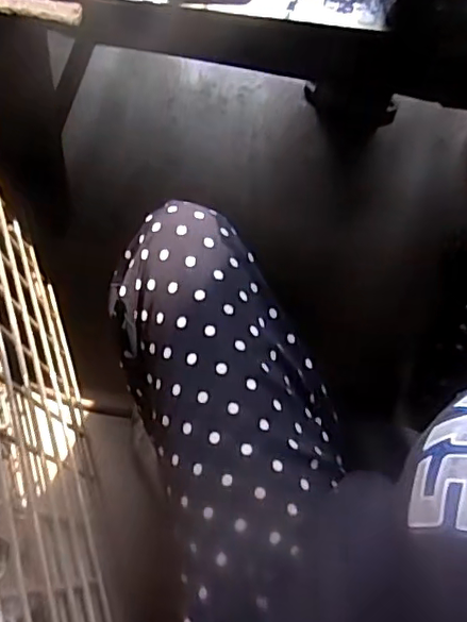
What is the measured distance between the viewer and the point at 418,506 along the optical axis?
23.3 cm

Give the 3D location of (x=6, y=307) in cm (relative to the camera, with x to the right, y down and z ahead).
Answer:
(-22.0, -0.4, 55.0)

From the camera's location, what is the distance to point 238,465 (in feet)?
1.481

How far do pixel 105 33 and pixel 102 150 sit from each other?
1.004 feet

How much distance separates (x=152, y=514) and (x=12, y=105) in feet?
2.020

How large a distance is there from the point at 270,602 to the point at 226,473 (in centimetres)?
8.7

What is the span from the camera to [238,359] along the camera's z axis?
0.479 m

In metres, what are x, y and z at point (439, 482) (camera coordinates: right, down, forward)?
(0.068, 0.058, 0.230)

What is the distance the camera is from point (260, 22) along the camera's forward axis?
0.584 metres

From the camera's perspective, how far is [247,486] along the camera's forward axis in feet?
1.463

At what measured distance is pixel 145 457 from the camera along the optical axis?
3.020 feet

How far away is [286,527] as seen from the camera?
17.47 inches

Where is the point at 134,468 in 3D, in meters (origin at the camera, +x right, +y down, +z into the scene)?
(-0.156, 0.232, 0.906)

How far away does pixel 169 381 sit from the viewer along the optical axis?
481 mm

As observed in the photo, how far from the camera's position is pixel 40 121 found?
31.98 inches
